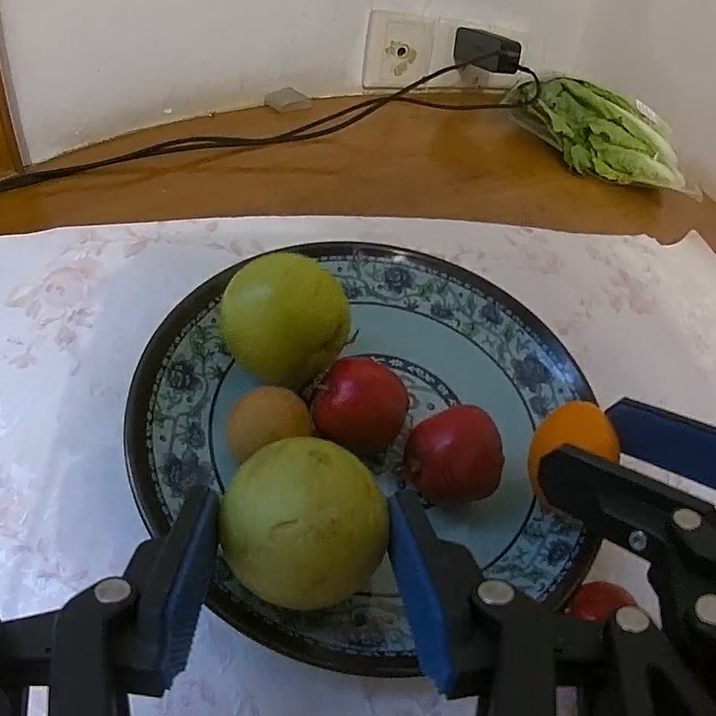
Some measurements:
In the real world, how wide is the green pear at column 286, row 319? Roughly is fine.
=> I'd say 43 mm.
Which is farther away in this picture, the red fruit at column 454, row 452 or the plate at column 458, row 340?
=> the plate
